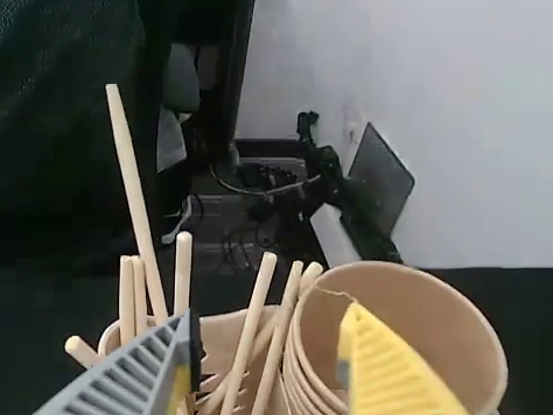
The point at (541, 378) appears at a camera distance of 42.1 cm.
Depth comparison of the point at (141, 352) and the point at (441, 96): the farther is the point at (441, 96).
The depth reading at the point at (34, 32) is 55.5 cm.
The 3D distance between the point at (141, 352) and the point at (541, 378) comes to 40.4 cm.
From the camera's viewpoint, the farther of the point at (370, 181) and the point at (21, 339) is the point at (370, 181).
